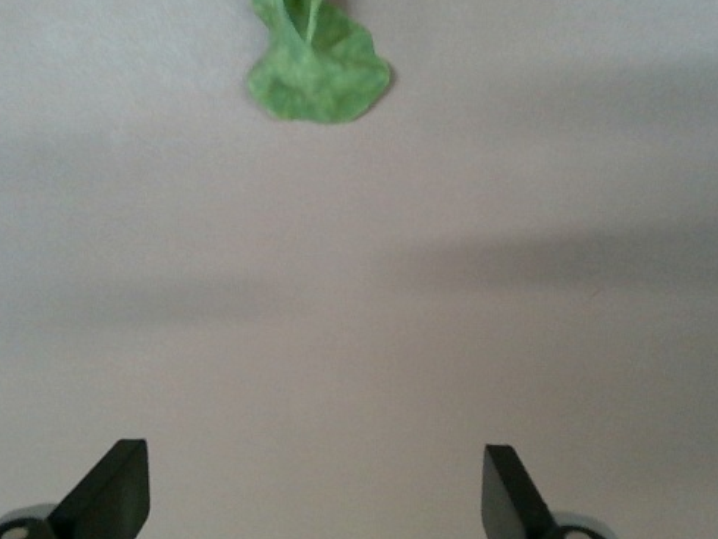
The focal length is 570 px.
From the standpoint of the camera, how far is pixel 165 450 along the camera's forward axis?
430mm

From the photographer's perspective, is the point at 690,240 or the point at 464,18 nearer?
the point at 464,18

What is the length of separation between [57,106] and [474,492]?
384 mm

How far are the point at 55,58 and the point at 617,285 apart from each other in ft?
1.210

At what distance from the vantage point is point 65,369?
0.412 meters

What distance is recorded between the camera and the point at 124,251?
0.375m

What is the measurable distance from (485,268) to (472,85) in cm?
11.0

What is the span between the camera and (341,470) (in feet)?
1.383

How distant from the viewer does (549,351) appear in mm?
373

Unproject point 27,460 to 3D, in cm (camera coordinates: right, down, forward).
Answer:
(-26.2, 15.1, 44.6)

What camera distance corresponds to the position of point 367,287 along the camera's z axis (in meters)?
0.368

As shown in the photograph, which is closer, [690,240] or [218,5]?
[218,5]

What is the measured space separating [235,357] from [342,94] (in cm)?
19.5

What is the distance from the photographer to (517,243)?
34.9 cm

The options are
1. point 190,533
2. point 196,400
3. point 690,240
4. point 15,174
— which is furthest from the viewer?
point 190,533

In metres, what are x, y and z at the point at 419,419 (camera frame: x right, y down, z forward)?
(0.042, 0.104, 0.400)

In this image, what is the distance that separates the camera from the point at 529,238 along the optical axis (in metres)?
0.347

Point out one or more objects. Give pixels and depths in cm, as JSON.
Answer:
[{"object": "lettuce", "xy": [307, 44], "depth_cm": 28.5}]
